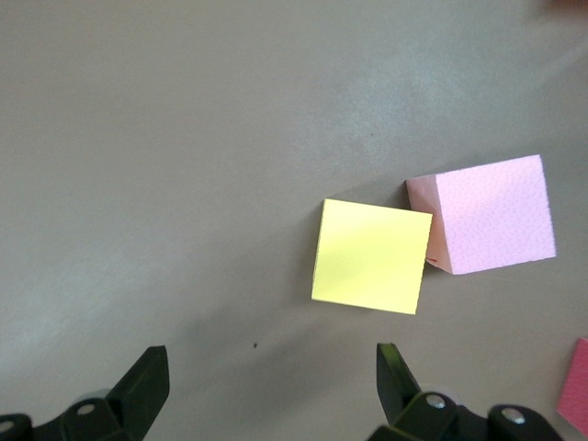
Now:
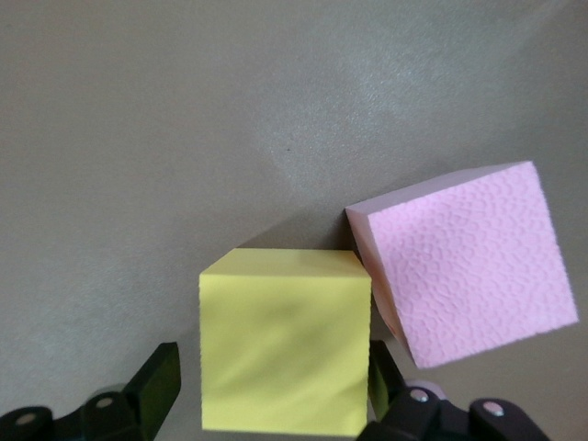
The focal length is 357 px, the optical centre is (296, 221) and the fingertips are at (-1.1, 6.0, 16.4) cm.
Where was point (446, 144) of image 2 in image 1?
[481, 144]
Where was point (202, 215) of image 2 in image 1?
[305, 172]
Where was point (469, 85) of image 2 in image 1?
[503, 106]
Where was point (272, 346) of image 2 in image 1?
[364, 252]
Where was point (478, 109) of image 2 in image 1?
[507, 123]
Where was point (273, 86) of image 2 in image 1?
[367, 89]
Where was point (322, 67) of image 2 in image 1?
[403, 80]
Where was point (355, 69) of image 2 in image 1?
[425, 85]
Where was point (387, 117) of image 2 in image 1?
[443, 120]
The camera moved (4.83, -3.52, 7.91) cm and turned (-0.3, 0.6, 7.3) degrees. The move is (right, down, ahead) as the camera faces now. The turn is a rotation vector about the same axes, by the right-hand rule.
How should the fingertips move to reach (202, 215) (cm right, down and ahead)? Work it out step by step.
Same point in image 1: (305, 172)
Lens distortion: small
With the camera's turn undone = (305, 172) rotated by (0.3, -0.6, -7.3) degrees = (295, 170)
Shift in x = 295 - 202 = 93 px
Pixels from centre = 295 - 296 = -1 px
Depth = (focal length * move right - pixels from centre * move ahead) / shift = (357 * 4.83 - (-1) * 7.91) / 93 = (1724.31 - (-7.91)) / 93 = 1732.22 / 93 = 18.6 cm
Right of the camera = (x - centre x) * depth / focal length = (202 - 296) * 18.6 / 357 = -4.9 cm
Down from the camera = (y - centre y) * depth / focal length = (215 - 221) * 18.6 / 357 = -0.3 cm
From the fingertips = (right, down, depth) - fingertips = (-4.9, -0.3, 18.6) - (-1.1, 6.0, 16.4) = (-3.8, -6.3, 2.2) cm
Would the fingertips close on that exact spot? no
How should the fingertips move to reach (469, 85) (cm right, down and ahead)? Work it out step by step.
Same point in image 1: (503, 106)
Lens distortion: small, but the point shifts too little to triangulate reliably
Depth: about 17.6 cm
Right of the camera: about 8.7 cm
Down from the camera: about -6.8 cm
From the fingertips = (right, down, depth) - fingertips = (8.7, -6.8, 17.6) - (-1.1, 6.0, 16.4) = (9.8, -12.8, 1.2) cm
Would the fingertips close on that exact spot? no
